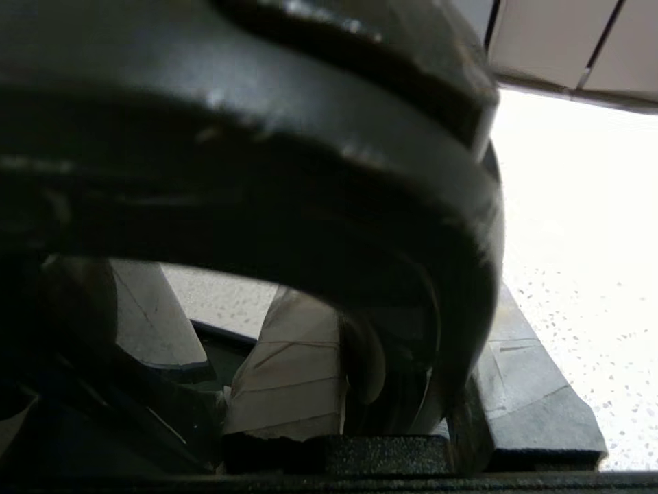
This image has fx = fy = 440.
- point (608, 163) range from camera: 31 cm.
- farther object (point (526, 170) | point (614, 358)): Point (526, 170).
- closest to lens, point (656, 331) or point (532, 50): Point (656, 331).
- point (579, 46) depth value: 138 cm.
